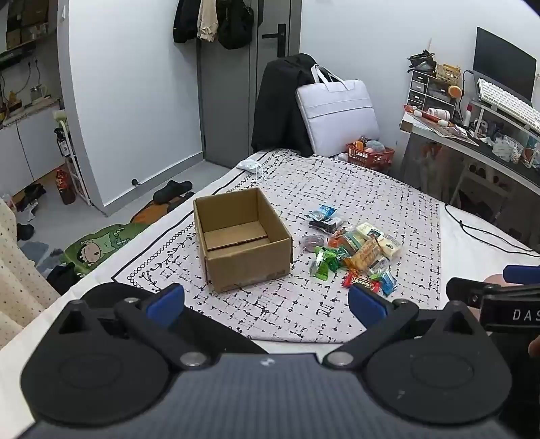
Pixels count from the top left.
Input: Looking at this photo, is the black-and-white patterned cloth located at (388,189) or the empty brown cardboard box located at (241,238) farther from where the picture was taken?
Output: the black-and-white patterned cloth
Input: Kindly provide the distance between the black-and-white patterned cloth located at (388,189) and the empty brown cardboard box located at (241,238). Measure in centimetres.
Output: 49.9 cm
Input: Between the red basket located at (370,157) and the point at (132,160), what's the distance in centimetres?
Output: 133.8 cm
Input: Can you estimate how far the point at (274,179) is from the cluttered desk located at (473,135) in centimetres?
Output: 82.9 cm
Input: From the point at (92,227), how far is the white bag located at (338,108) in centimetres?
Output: 145.1 cm
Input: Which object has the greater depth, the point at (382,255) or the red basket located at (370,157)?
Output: the red basket located at (370,157)
